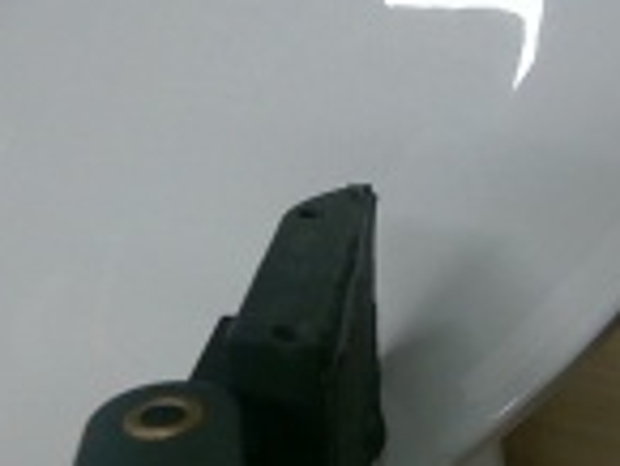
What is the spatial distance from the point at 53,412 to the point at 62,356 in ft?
0.036

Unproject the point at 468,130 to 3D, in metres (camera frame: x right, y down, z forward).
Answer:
(0.021, -0.014, 0.123)

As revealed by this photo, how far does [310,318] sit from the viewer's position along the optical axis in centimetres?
7.4

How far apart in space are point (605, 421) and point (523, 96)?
0.101 meters

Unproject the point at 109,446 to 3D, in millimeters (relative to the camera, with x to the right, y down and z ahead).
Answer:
(-14, 15, 68)

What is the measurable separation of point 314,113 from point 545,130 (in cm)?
5.1

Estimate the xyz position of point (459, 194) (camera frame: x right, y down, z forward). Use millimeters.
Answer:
(19, -5, 116)

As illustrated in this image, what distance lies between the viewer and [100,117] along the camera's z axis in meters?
0.178

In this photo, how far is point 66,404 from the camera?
0.472ft

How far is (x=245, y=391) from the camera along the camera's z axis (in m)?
0.072

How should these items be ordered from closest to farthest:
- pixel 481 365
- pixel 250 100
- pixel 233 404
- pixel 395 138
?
pixel 233 404 < pixel 481 365 < pixel 395 138 < pixel 250 100

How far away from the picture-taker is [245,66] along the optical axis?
167 mm

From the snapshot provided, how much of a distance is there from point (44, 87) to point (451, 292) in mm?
112

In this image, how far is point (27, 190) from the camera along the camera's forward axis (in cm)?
17.7

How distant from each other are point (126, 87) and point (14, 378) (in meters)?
0.057

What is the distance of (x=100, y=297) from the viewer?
6.20 inches

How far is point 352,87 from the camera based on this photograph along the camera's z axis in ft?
0.488

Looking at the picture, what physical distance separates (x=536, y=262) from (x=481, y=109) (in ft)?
0.109

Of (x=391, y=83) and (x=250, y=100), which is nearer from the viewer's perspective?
(x=391, y=83)

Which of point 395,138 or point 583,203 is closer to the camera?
point 583,203

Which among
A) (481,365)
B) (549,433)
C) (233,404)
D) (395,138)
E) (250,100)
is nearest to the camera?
(233,404)

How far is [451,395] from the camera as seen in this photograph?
9.1 centimetres
